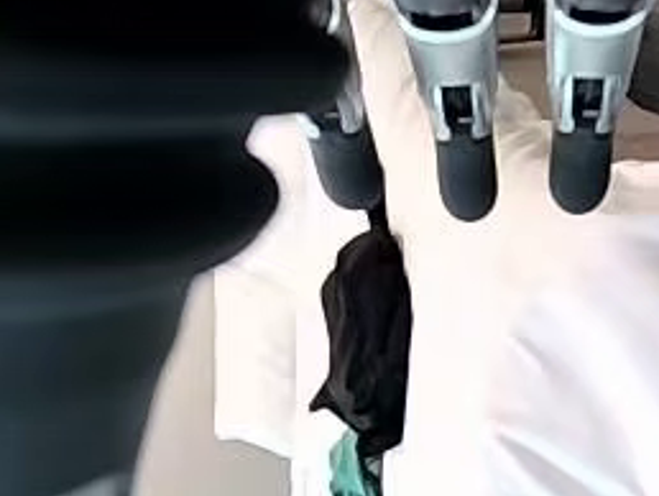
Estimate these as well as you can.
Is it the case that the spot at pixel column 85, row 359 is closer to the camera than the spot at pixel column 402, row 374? yep
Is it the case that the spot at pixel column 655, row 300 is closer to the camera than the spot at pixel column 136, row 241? nope
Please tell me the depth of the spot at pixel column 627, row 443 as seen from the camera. The camera is 472 mm from the spot at pixel column 627, row 443.
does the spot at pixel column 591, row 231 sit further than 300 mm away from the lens yep
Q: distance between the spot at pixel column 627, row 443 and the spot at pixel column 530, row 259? About 131 mm, straight-line.
